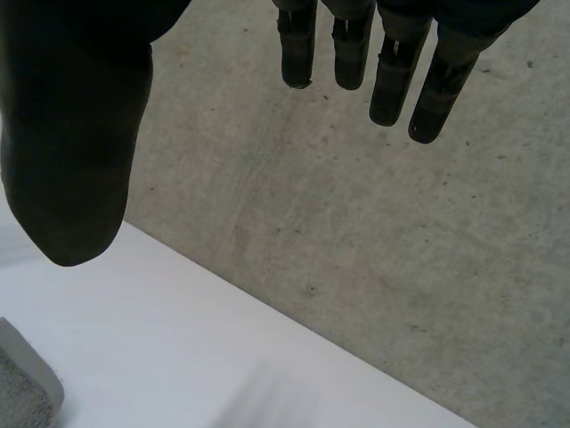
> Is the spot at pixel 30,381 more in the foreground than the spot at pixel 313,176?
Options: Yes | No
Yes
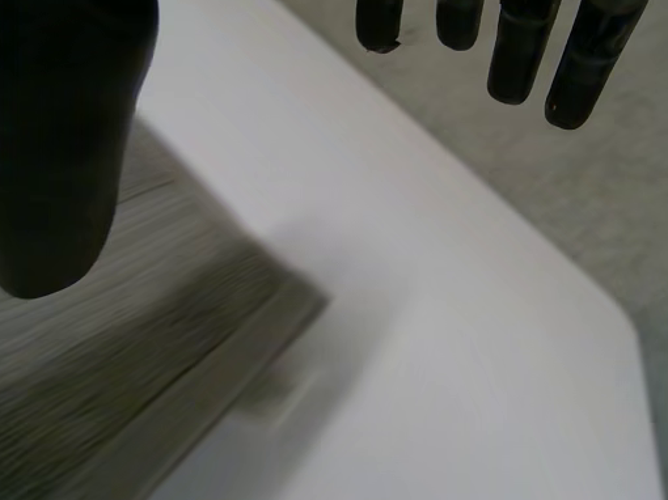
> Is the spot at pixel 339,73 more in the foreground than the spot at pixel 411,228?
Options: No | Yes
No
